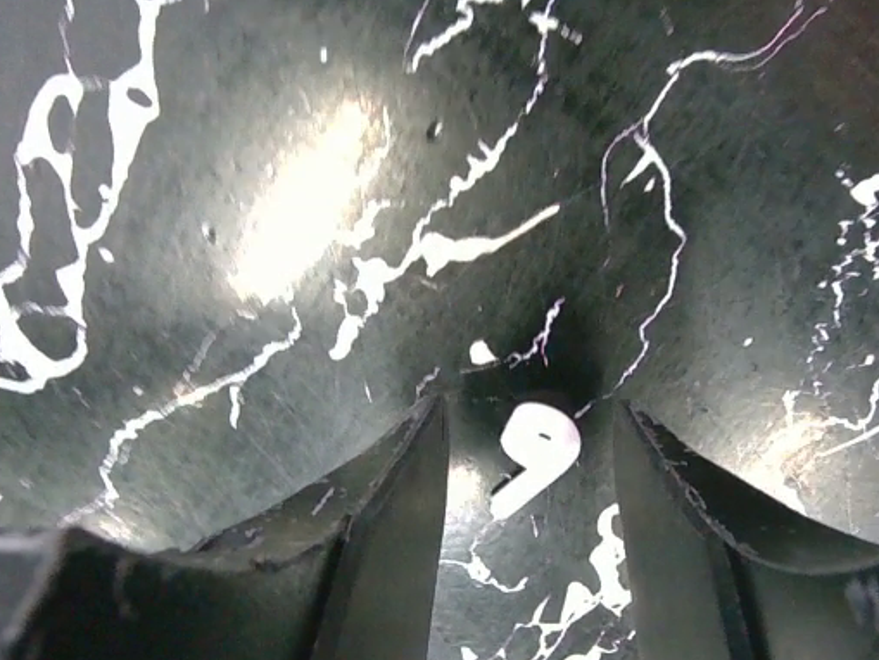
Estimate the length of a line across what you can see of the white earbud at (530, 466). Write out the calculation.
Real size: about 1.7 cm
Opposite edges: (501, 437), (549, 484)
Size in pixels = sqrt((549 - 501)^2 + (484 - 437)^2) = 67 px
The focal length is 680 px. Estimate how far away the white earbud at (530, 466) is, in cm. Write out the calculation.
Depth = focal length * real size / size in pixels = 680 * 1.7 / 67 = 17.3 cm
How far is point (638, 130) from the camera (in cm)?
15.2
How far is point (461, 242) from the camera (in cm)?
15.8
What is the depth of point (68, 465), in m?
0.171
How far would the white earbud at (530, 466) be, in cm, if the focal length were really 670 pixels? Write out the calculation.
Depth = focal length * real size / size in pixels = 670 * 1.7 / 67 = 17.0 cm
